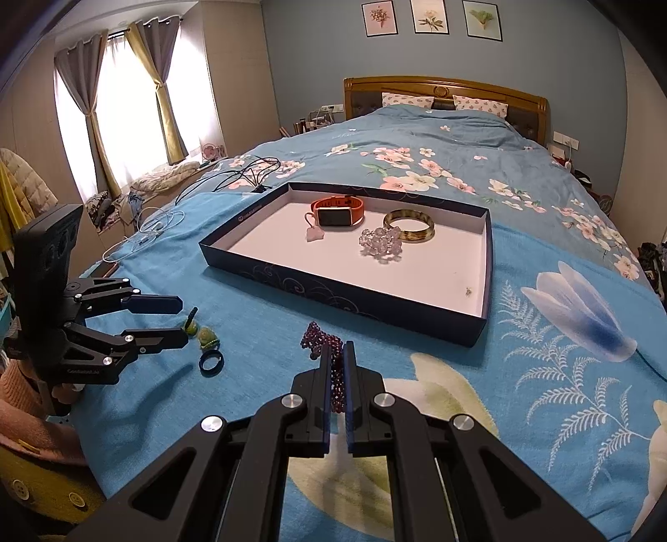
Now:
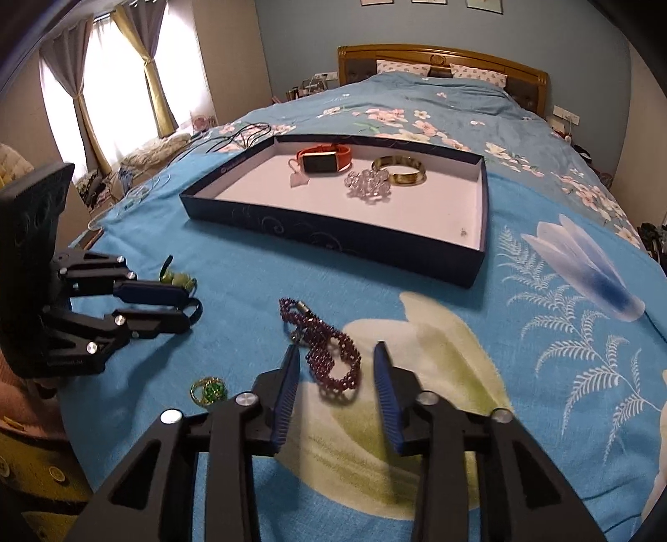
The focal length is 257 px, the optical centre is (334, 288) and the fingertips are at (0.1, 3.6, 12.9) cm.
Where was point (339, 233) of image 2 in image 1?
[356, 298]
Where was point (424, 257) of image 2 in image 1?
[432, 323]
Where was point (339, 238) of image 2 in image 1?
[356, 302]
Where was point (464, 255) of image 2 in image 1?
[467, 322]
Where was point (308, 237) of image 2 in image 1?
[327, 299]
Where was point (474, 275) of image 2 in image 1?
[476, 336]
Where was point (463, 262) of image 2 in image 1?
[466, 327]
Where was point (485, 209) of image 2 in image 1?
[489, 268]
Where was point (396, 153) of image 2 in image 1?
[406, 206]
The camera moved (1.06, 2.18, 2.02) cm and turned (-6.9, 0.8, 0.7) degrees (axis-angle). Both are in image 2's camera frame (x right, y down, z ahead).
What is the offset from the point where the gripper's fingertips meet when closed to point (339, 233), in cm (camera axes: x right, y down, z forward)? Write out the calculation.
Match in image 1: (356, 298)
Lens distortion: small
With the camera's turn undone = (356, 298) rotated by (6.9, -0.8, -0.7) degrees = (352, 267)
Parallax in y = 267 - 233 = 34 px
Pixels from centre = 267 - 288 = -21 px
Depth = (focal length · move down - pixels from centre · move ahead) / parallax = (257 · 2.18 - (-21) · 2.02) / 34 = (560.26 - (-42.42)) / 34 = 602.68 / 34 = 17.7 cm
Right of the camera = (x - centre x) · depth / focal length = (339 - 334) · 17.7 / 257 = 0.3 cm
Down from the camera = (y - centre y) · depth / focal length = (233 - 288) · 17.7 / 257 = -3.8 cm
From the fingertips = (right, down, depth) - fingertips = (0.3, -3.8, 17.7) - (0.1, 3.6, 12.9) = (0.2, -7.4, 4.8) cm
If I closed now, would that point be between the fingertips? no
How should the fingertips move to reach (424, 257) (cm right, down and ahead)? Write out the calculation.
Match in image 1: (432, 323)
Lens distortion: too large to triangulate
Depth by eye ≈ 15.2 cm
Right of the camera ≈ 5.6 cm
Down from the camera ≈ -2.0 cm
From the fingertips = (right, down, depth) - fingertips = (5.6, -2.0, 15.2) - (0.1, 3.6, 12.9) = (5.5, -5.6, 2.3) cm
If I closed now, would that point be between the fingertips? no
